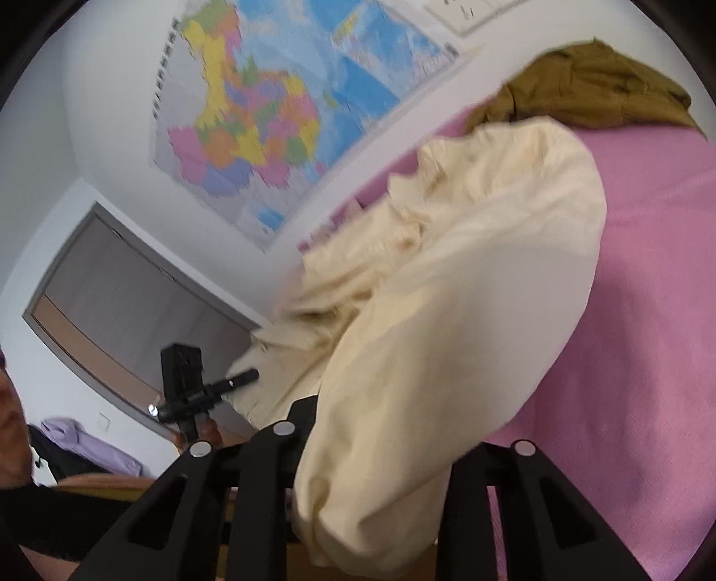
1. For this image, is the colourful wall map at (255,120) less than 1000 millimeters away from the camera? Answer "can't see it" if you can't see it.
Yes
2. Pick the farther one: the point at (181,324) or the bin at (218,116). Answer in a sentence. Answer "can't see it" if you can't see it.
can't see it
